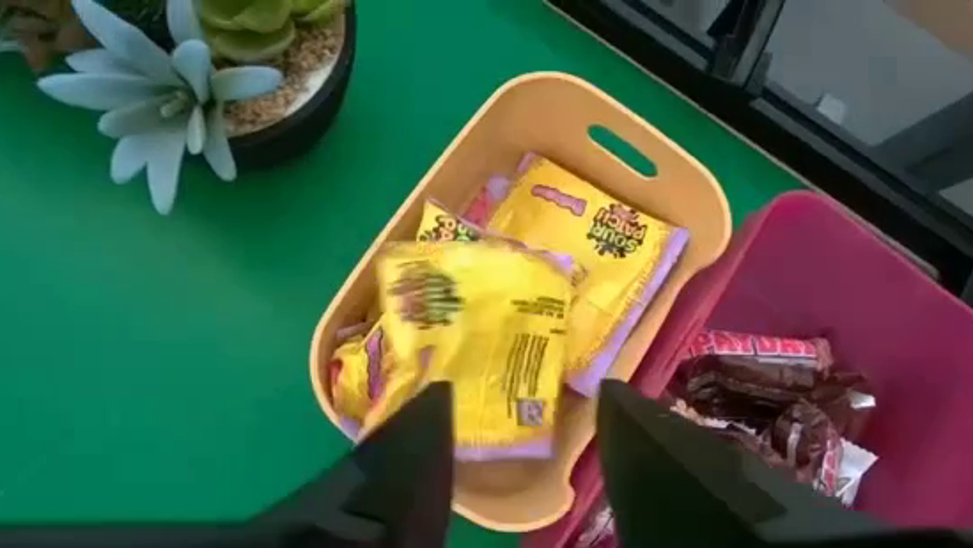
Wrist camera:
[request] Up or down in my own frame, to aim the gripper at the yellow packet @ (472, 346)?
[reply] It's down.
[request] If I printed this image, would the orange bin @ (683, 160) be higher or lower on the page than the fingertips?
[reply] The orange bin @ (683, 160) is higher in the image.
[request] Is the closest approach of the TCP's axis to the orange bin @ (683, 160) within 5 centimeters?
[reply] no
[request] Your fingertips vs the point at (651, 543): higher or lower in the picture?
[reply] In the picture, the fingertips appear higher than the point at (651, 543).
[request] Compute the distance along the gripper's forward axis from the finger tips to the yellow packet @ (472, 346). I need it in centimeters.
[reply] 8.6 centimeters or so.
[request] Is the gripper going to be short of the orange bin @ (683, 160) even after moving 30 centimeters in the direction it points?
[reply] no
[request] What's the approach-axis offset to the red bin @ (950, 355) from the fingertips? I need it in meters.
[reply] Approx. 0.120 meters.
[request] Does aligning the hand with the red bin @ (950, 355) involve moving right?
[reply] yes
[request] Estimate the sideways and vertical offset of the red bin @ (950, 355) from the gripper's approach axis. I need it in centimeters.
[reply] Move 18.9 centimeters to the right and 4.2 centimeters down.
